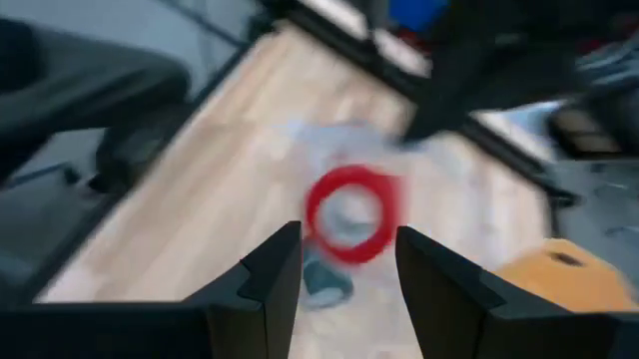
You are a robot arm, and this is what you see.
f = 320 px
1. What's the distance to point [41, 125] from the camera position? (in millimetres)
Roughly 555 millimetres.
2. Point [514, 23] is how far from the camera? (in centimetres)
Maybe 14.4 centimetres.
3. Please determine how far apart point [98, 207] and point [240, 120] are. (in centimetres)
Close to 21.9 centimetres.
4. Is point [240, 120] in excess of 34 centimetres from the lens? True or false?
True.
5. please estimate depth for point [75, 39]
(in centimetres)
60.7 centimetres or so.
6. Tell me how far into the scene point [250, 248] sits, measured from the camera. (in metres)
Close to 0.404 metres.
